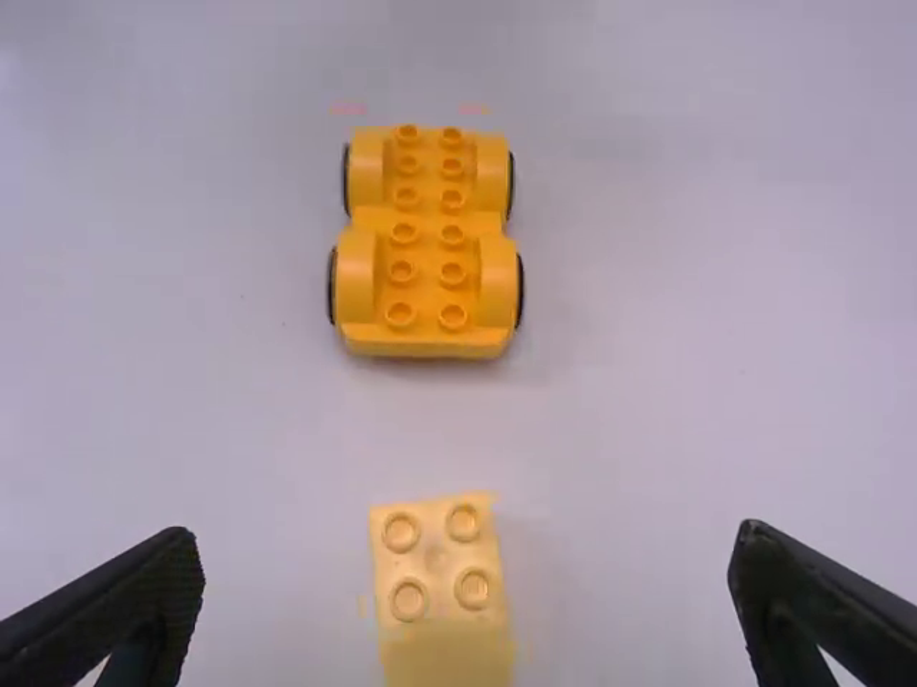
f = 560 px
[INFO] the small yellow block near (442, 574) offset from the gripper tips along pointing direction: 2.9 centimetres
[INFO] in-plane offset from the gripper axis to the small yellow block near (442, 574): 0.5 centimetres to the left / 3.6 centimetres down
